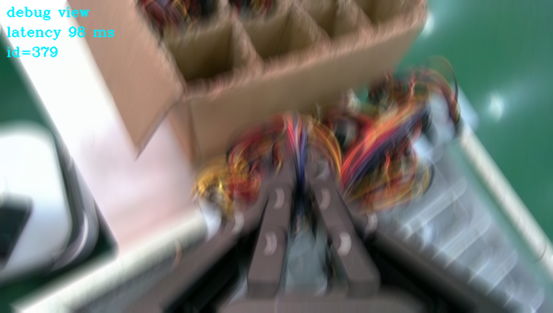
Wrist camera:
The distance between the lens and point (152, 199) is 51.4 cm.
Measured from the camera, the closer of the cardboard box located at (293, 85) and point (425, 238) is the cardboard box located at (293, 85).
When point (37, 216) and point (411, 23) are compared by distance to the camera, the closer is point (411, 23).
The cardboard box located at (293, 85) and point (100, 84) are 40.7 cm apart.
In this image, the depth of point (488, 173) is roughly 50.8 cm.
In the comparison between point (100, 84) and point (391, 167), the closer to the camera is point (391, 167).
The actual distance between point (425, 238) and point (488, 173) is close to 16.3 cm.
